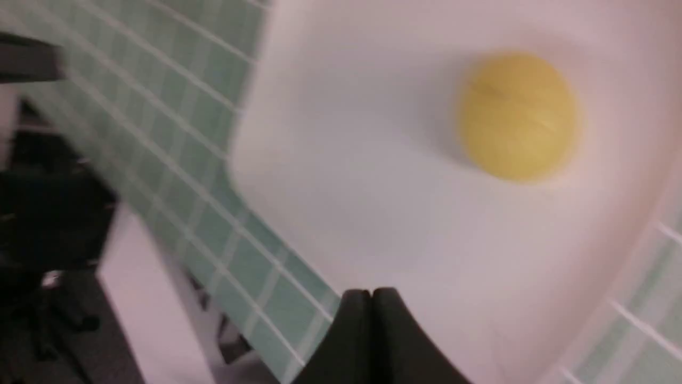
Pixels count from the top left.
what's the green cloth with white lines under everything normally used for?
it's normally used to cover and protect a table.
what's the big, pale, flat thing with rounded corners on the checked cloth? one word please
plate
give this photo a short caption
a round yellow item on a white plate
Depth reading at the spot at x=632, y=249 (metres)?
0.226 metres
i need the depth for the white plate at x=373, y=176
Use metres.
0.317 metres
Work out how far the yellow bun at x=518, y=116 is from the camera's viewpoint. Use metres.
0.223 metres
